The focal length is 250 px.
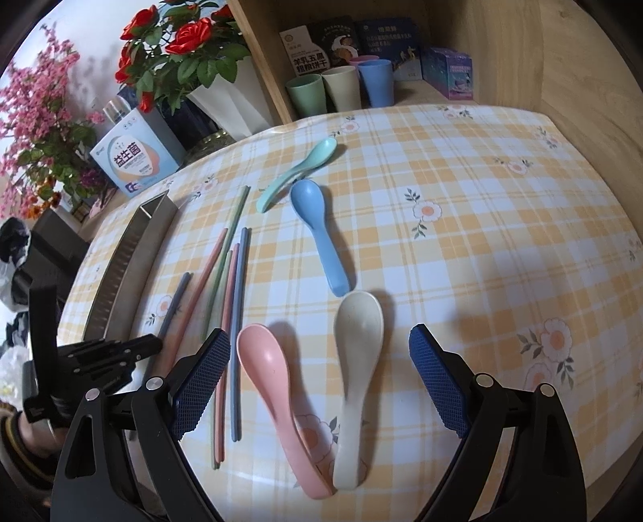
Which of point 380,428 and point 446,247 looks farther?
point 446,247

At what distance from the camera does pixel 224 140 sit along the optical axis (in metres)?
0.59

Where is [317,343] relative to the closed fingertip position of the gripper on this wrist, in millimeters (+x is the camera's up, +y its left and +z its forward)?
(-25, 1, 62)

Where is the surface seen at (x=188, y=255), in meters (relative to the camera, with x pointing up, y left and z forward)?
(0.015, 0.173, 0.302)

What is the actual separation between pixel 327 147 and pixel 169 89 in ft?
1.13

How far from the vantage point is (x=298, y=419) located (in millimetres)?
160

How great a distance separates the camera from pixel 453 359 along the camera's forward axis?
0.263 feet

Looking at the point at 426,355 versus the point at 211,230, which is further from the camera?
the point at 211,230

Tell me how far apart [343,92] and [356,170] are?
242mm

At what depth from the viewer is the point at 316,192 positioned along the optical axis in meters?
0.27

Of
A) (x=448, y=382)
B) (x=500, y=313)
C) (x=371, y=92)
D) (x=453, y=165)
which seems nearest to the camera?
(x=448, y=382)

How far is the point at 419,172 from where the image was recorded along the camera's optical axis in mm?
265

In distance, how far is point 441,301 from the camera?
179 mm

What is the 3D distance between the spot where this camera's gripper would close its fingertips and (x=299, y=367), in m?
0.07

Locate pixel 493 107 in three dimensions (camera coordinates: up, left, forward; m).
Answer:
(0.305, -0.336, 0.308)

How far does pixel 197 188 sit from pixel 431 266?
409mm

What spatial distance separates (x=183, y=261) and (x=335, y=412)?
0.866 ft

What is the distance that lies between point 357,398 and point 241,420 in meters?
0.10

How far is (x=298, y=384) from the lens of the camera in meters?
0.18

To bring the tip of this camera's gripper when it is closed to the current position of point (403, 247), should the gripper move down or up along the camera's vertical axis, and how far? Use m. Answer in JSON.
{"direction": "up", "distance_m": 0.054}

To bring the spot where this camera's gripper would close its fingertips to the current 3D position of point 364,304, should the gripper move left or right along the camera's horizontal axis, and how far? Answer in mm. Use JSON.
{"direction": "right", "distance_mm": 35}

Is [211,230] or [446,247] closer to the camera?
[446,247]

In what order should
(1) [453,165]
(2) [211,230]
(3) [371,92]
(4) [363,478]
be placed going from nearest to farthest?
(4) [363,478] < (1) [453,165] < (2) [211,230] < (3) [371,92]

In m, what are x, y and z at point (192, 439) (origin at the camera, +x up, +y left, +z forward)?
(-0.159, 0.115, 0.165)

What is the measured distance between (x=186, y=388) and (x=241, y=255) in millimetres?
202

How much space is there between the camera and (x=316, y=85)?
369mm

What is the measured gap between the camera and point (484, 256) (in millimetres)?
186
